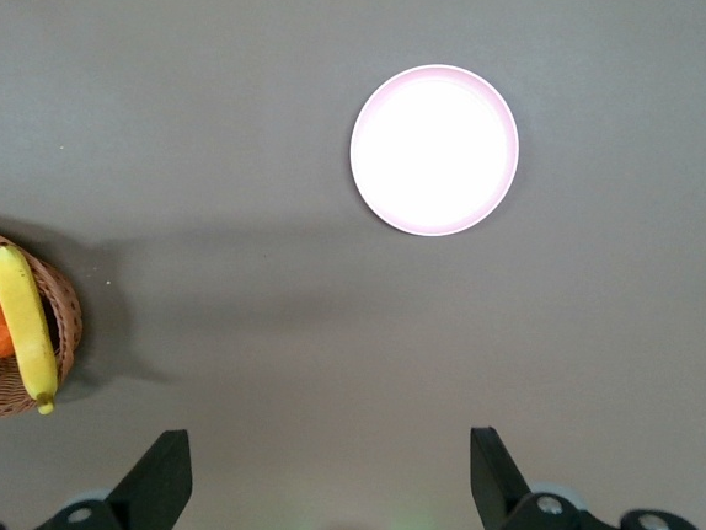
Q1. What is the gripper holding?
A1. Nothing.

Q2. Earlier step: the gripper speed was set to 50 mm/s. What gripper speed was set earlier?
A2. The gripper speed was set to 50 mm/s.

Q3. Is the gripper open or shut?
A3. The gripper is open, with its two fingers wide apart.

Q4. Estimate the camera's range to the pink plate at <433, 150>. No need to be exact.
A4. 57 cm.

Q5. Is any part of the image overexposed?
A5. Yes, the plate's centre is blown out.

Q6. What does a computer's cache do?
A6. It keeps frequently used data close at hand so it can be accessed faster.

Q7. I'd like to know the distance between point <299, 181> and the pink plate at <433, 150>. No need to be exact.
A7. 17 cm.

